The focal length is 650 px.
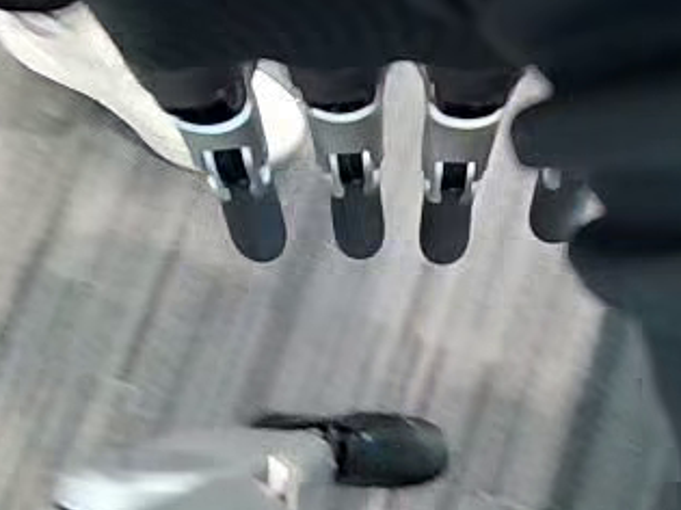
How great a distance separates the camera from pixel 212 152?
0.15 metres

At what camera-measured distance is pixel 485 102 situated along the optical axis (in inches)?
5.51

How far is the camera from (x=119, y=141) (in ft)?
2.19

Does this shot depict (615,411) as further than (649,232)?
Yes

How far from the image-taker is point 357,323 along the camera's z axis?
1.991 ft

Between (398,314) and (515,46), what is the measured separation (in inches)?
21.56

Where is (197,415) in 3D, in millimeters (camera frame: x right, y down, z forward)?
(-132, 151, 611)

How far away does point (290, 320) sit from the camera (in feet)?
2.00

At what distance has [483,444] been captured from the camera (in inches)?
23.07

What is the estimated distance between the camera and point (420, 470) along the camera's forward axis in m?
0.57

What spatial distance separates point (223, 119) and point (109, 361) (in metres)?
0.54

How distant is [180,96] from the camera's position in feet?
0.42

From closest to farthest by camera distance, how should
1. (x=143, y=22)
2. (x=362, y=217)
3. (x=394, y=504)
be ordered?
(x=143, y=22) < (x=362, y=217) < (x=394, y=504)

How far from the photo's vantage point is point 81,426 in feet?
2.03

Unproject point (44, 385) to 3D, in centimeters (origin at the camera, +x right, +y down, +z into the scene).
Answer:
(-27.6, 12.4, 62.6)

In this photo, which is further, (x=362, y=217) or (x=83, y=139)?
(x=83, y=139)

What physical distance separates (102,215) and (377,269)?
0.27 m

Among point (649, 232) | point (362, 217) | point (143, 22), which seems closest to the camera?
point (649, 232)

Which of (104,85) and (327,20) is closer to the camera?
(327,20)

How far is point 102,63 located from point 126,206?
0.13 meters

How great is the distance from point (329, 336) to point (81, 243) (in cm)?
25.6

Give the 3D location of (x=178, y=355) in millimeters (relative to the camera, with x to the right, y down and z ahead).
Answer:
(-151, 95, 618)

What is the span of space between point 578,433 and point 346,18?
1.933 feet
